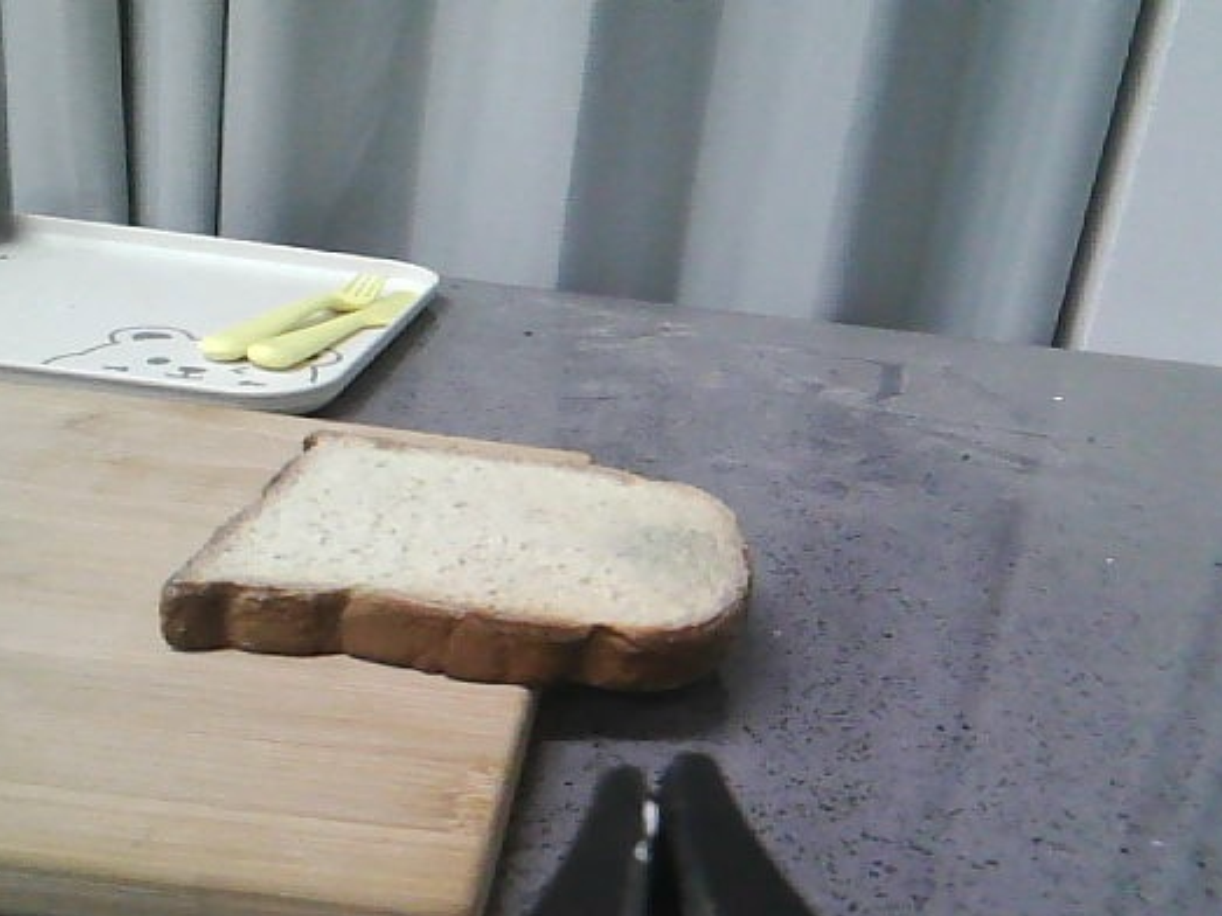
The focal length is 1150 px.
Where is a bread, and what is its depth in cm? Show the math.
Location: (480, 564)
Edge pixels: (214, 533), (748, 589)
Size in the image = √((748 − 214)² + (589 − 533)²) = 537 px
Real size ≈ 13.8 cm
Distance from the camera = focal length × real size ÷ size in the image = 1150 × 13.8 ÷ 537 = 29.6 cm
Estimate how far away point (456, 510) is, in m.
0.325
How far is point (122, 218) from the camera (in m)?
0.746
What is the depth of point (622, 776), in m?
0.111
